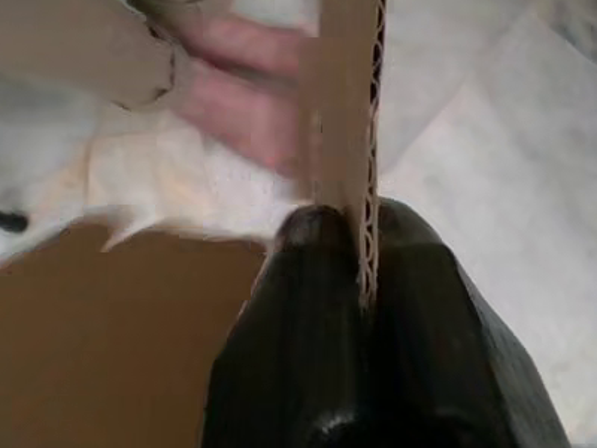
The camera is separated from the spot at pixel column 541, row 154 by sixty-seven centimetres.
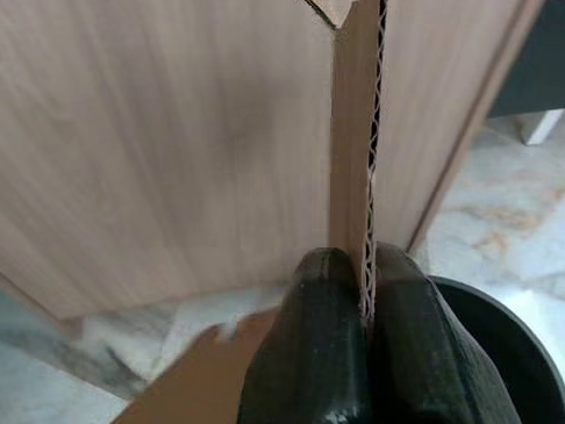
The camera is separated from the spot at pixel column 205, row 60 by thirty-six centimetres.
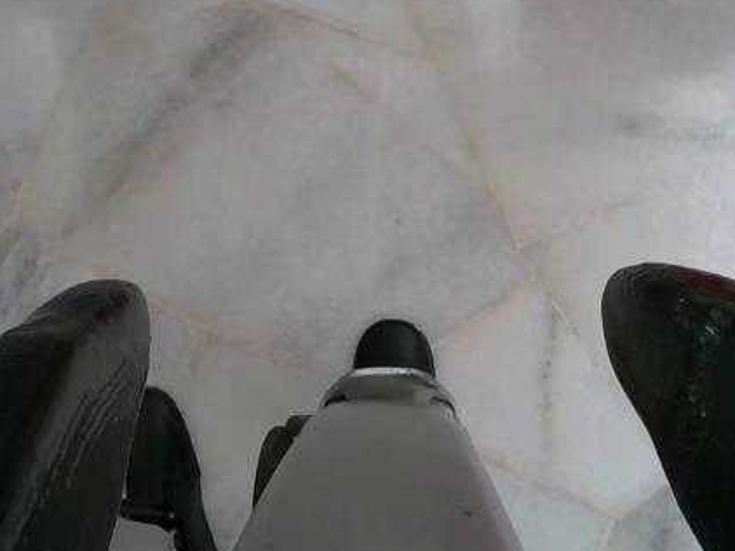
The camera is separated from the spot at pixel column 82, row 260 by sixty-five centimetres.
